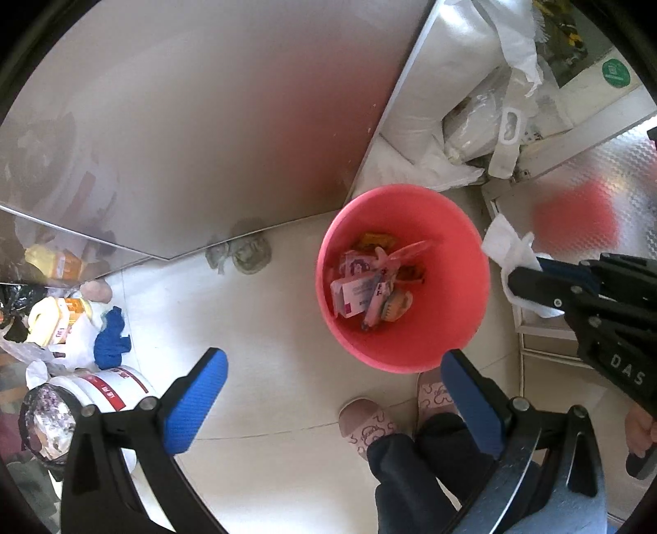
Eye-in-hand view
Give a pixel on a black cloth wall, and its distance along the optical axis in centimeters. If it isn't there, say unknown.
unknown
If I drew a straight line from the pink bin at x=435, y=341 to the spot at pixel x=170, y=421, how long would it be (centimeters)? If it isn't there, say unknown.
32.4
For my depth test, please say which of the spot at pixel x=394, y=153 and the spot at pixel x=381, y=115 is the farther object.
spot at pixel x=394, y=153
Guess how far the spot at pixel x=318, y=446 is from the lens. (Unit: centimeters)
48.5
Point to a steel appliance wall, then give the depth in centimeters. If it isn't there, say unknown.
x=214, y=123, 14.7 cm
